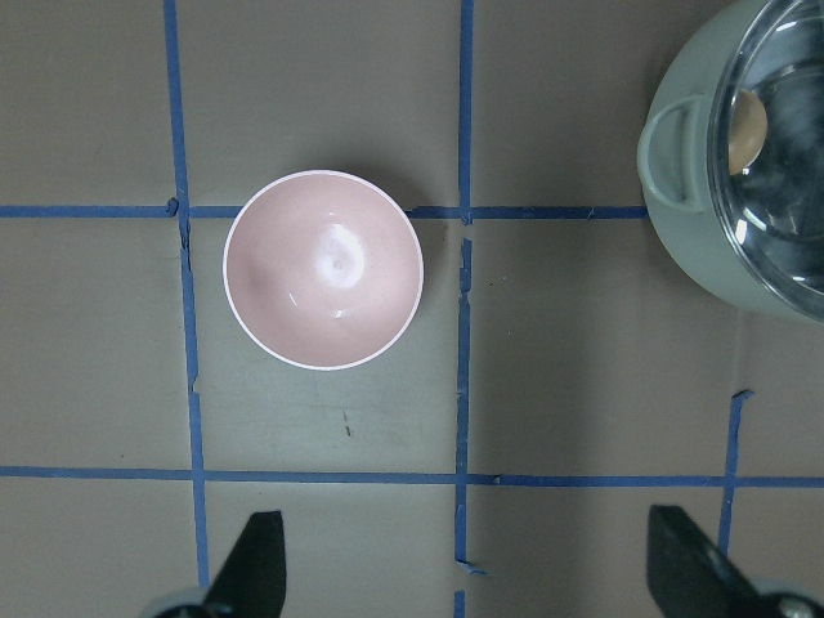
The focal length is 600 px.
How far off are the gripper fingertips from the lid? That's about 41.4 cm.
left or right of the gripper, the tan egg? Pretty sure it's right.
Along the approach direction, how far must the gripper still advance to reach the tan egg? The tan egg is 27.1 cm ahead.
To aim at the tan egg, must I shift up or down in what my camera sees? Up, in its own frame.
